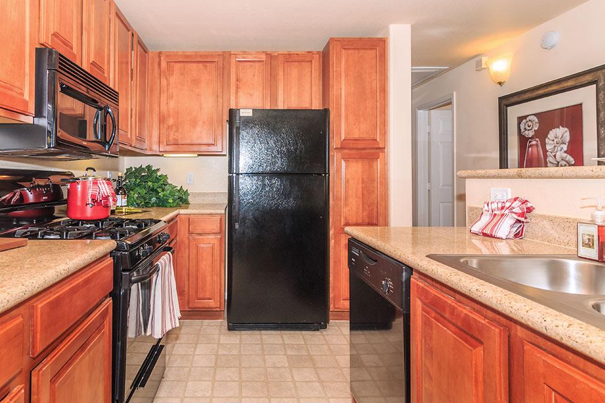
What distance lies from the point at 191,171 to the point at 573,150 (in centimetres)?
316

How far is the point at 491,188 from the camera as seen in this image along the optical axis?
1759mm

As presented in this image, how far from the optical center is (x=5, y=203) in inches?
60.3

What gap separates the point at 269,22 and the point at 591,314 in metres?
2.69

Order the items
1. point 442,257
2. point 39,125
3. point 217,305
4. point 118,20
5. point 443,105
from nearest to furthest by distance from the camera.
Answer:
point 442,257, point 39,125, point 118,20, point 217,305, point 443,105

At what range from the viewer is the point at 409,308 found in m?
1.19

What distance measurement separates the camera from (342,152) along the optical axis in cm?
297

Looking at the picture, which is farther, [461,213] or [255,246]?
[461,213]

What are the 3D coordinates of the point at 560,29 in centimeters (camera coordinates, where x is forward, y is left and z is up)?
(294, -196, 131)

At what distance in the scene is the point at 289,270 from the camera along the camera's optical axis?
9.02 ft

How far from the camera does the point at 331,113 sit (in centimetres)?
296

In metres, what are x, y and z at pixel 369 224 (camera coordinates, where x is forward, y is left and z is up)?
(2.99, -0.53, -0.19)

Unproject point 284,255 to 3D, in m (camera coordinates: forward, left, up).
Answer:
(2.75, 0.15, -0.41)

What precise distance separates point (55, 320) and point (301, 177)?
2056 millimetres

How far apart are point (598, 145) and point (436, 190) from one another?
1988mm

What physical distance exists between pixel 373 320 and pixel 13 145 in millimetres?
1622

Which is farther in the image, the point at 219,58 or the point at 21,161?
the point at 219,58

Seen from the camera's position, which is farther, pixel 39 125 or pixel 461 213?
pixel 461 213

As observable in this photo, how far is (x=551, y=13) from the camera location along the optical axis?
2.90 meters

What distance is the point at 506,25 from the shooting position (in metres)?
3.08

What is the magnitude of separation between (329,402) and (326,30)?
260 cm

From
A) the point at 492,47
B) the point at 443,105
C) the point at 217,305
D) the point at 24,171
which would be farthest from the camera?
the point at 443,105

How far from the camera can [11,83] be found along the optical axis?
1.23 m
